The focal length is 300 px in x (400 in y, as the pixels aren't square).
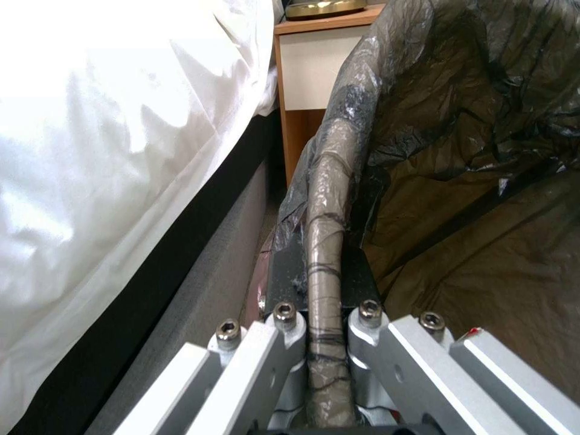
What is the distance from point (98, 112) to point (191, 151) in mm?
140

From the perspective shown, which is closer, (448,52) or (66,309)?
(448,52)

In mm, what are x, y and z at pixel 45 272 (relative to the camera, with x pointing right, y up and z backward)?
(-188, -30, -224)

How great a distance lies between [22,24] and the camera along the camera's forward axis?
222 millimetres

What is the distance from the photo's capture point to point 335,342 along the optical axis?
101 millimetres

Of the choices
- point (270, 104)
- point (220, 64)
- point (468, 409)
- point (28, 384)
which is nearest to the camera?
point (468, 409)

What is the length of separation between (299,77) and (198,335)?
20.68 inches

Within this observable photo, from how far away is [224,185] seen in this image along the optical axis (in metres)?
0.578

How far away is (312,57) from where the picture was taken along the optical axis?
73.1cm

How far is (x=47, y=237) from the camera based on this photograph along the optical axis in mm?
222

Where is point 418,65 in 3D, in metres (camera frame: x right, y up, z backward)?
(0.070, 0.062, -0.156)

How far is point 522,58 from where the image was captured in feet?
0.516

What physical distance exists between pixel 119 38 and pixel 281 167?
0.748 m

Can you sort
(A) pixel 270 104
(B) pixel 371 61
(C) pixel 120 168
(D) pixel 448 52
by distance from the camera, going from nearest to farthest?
(B) pixel 371 61
(D) pixel 448 52
(C) pixel 120 168
(A) pixel 270 104

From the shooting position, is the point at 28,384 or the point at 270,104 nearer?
the point at 28,384

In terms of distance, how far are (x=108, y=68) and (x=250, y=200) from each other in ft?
1.517

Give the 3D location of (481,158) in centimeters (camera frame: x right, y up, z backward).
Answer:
(13.1, 3.2, -19.8)

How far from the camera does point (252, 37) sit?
1.586 feet

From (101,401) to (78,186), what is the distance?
8.33 inches

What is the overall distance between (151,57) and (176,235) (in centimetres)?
19.2

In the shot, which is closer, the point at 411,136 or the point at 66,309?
the point at 411,136

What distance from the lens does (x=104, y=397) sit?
1.138 feet

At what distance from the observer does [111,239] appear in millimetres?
282
